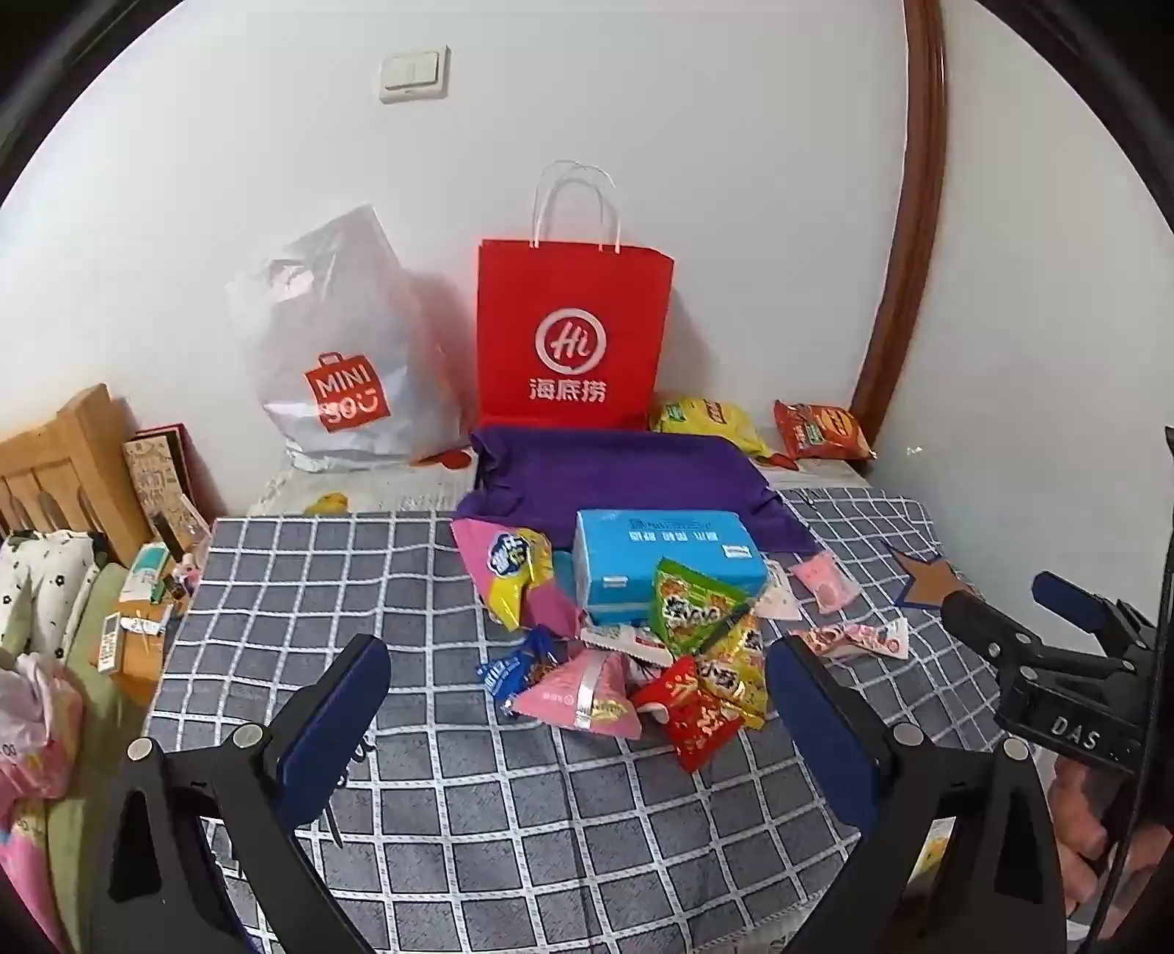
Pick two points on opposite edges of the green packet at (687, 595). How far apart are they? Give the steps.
Actual span ≈ 5.7 cm
Edge pixels: (651, 629), (708, 576)
Span in the image = √((708 − 651)² + (629 − 576)²) = 78 px
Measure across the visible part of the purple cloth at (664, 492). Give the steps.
Actual span ≈ 36.5 cm
Edge pixels: (475, 485), (780, 497)
Span in the image = √((780 − 475)² + (497 − 485)²) = 305 px
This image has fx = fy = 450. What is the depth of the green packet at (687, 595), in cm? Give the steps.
Depth = focal length × actual span ÷ span in the image = 450 × 5.7 ÷ 78 = 32.9 cm
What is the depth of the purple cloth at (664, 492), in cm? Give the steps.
Depth = focal length × actual span ÷ span in the image = 450 × 36.5 ÷ 305 = 53.9 cm
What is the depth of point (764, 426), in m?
0.74
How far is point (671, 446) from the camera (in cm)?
60.1
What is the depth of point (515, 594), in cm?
34.4
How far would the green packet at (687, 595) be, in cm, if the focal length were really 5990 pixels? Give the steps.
Depth = focal length × actual span ÷ span in the image = 5990 × 5.7 ÷ 78 = 437.7 cm
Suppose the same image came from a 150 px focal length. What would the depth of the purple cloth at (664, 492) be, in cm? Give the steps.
Depth = focal length × actual span ÷ span in the image = 150 × 36.5 ÷ 305 = 18.0 cm
